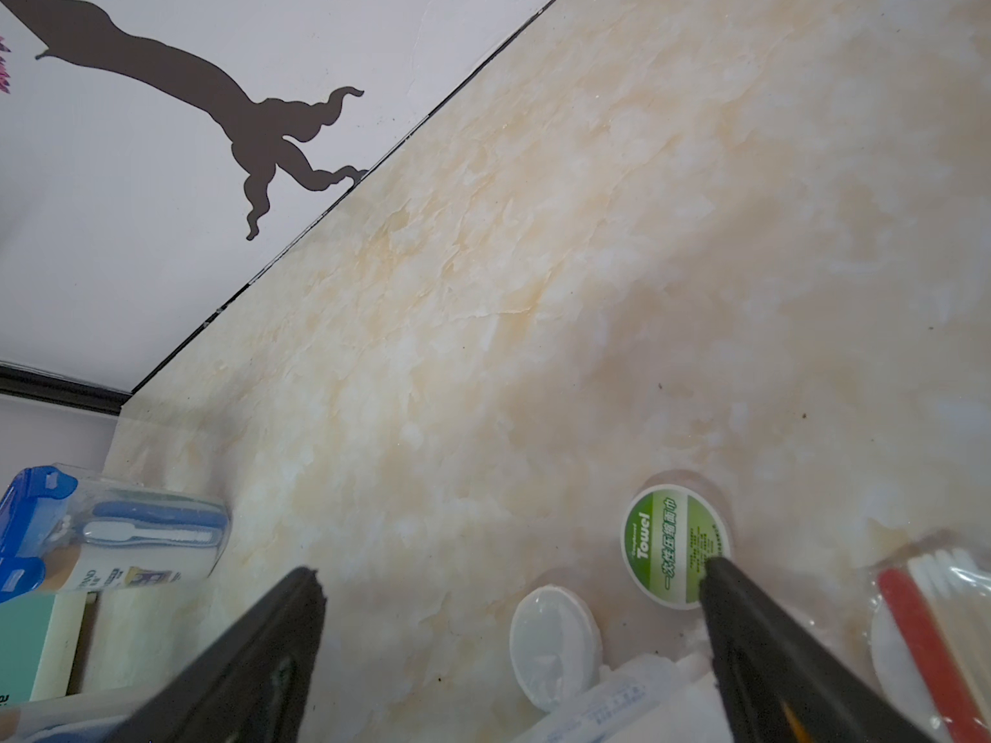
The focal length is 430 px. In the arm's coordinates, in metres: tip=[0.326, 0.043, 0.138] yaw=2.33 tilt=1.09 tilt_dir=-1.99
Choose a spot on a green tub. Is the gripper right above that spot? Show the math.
Green tub: pixel (676, 545)
Going straight down, the gripper lands at: (685, 594)
Offset right in the image ≈ 0.000 m
Offset up in the image ≈ 0.018 m
Image right, in the arm's axes = (cos(yaw), sin(yaw)) = (cos(2.33), sin(2.33)) = (-0.688, 0.725)
Image up, in the arm's axes = (-sin(yaw), cos(yaw)) = (-0.725, -0.688)
Move = offset right × image right + offset up × image up = 0.000 × (-0.688, 0.725) + 0.018 × (-0.725, -0.688) = (-0.013, -0.012) m
Goal = tip + move = (0.326, 0.043) + (-0.013, -0.012) = (0.313, 0.031) m
Length of the move = √((-0.013)² + (-0.012)²) = 0.018 m
Lined up (within 0.02 m)? 0.018 < 0.02, so yes
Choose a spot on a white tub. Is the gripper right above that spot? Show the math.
White tub: pixel (553, 647)
Going straight down, the gripper lands at: (685, 594)
Offset right in the image ≈ -0.062 m
Offset up in the image ≈ -0.021 m
Image right, in the arm's axes = (cos(yaw), sin(yaw)) = (cos(2.33), sin(2.33)) = (-0.688, 0.725)
Image up, in the arm's axes = (-sin(yaw), cos(yaw)) = (-0.725, -0.688)
Move = offset right × image right + offset up × image up = -0.062 × (-0.688, 0.725) + (-0.021) × (-0.725, -0.688) = (0.058, -0.031) m
Goal = tip + move = (0.326, 0.043) + (0.058, -0.031) = (0.384, 0.012) m
Length of the move = √(0.058² + (-0.031)²) = 0.066 m
Lined up (within 0.02 m)? 0.066 ≥ 0.02, so no
